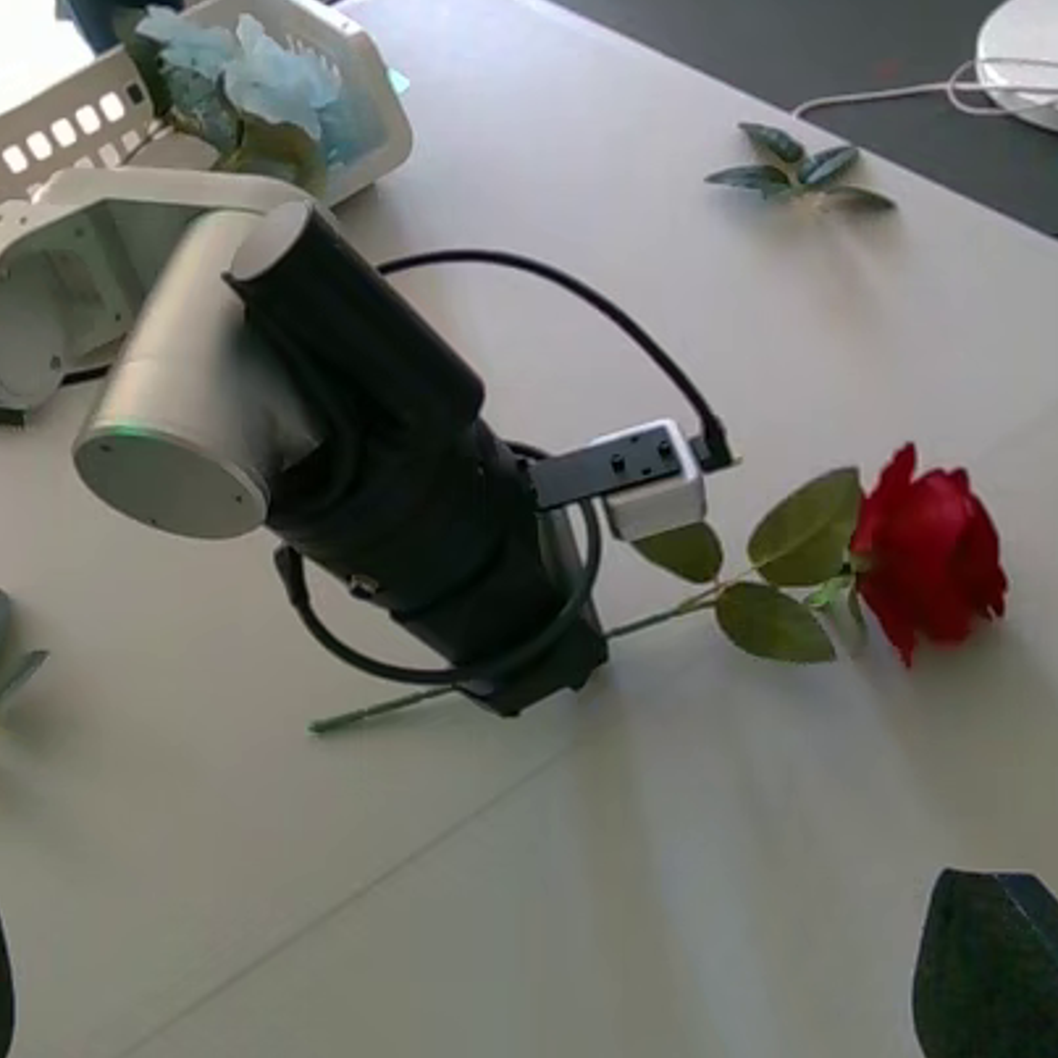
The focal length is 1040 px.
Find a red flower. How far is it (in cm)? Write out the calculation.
Position in the image: (935, 555)
Opposite edges: (882, 477), (968, 636)
Size in the image = √((968 - 882)² + (636 - 477)²) = 181 px
Physical size ≈ 7.8 cm
Distance from the camera = focal length · physical size / size in the image = 1040 · 7.8 / 181 = 44.8 cm
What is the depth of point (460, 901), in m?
0.45
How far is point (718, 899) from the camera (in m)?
0.42
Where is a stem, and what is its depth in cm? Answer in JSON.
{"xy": [374, 712], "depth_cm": 52.2}
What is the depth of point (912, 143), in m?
1.85
